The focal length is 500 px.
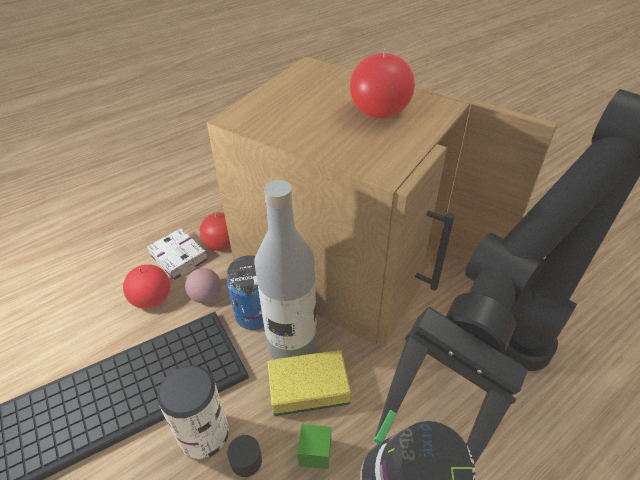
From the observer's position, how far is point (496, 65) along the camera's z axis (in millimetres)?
1416

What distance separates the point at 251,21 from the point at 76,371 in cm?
133.6

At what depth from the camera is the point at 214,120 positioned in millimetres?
662

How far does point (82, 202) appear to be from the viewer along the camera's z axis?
100.6cm

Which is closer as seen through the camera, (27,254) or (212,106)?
(27,254)

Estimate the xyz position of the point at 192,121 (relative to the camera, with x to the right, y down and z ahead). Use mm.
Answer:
(-313, -291, 1222)

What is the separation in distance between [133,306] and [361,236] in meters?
0.422

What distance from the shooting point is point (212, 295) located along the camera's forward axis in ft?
2.596

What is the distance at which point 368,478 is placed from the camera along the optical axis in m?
0.480

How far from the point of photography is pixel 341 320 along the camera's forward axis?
0.767 m

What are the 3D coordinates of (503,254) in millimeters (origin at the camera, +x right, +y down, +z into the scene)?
(215, 17, 583)

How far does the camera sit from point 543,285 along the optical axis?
0.646 m

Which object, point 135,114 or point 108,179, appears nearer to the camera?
point 108,179

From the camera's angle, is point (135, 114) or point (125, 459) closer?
point (125, 459)

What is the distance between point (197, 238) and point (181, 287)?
0.390 ft

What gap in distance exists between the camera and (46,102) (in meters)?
1.298

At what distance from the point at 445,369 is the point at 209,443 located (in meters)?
0.343
